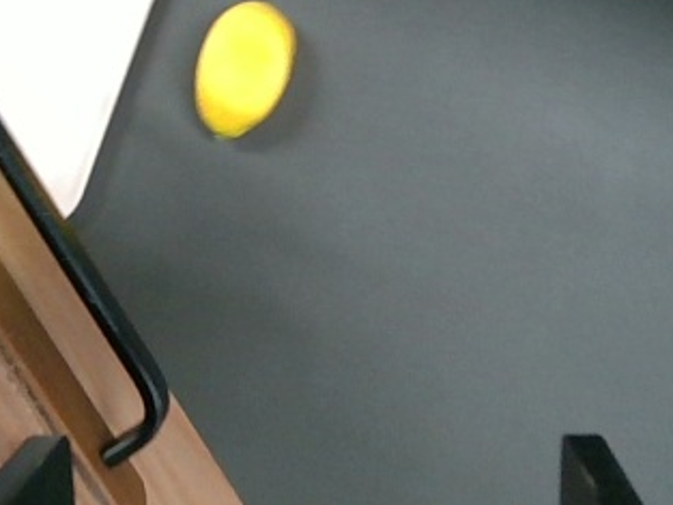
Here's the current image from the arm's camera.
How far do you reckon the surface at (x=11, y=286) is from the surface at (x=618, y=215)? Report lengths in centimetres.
Approximately 40.1 cm.
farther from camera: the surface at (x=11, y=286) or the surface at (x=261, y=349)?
The surface at (x=261, y=349).
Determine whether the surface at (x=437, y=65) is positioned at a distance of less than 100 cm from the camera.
Yes.
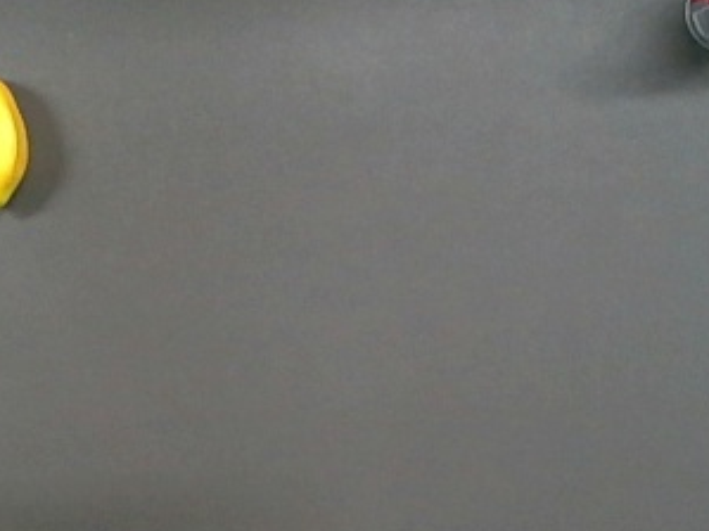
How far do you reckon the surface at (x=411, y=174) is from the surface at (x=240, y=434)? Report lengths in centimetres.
Approximately 21.1 cm.
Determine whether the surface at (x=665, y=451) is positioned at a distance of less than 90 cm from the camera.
Yes.
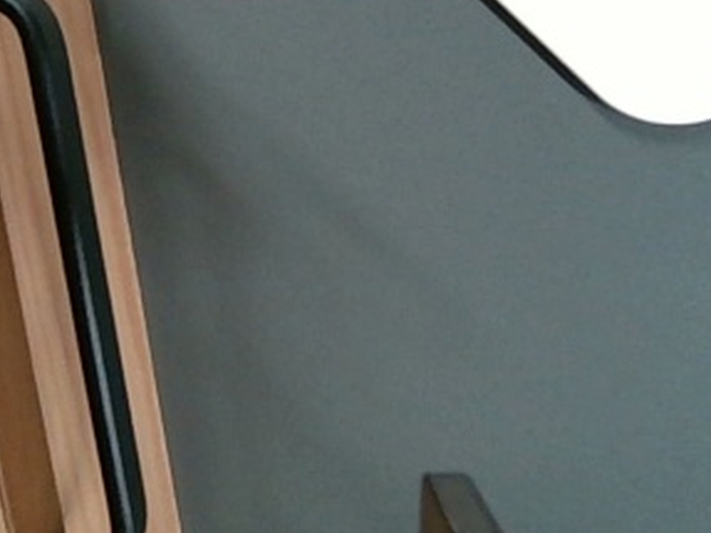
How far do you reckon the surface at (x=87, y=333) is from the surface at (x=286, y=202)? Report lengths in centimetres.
Approximately 13.5 cm.
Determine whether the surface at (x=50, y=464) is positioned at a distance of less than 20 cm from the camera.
No.
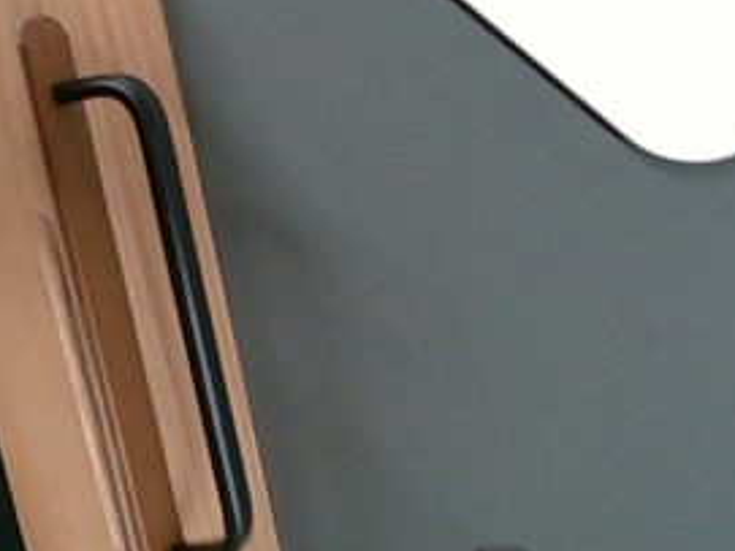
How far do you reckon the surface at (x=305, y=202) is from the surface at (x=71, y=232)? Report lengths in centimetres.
Approximately 14.9 cm.
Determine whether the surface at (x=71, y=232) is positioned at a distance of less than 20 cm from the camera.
No.
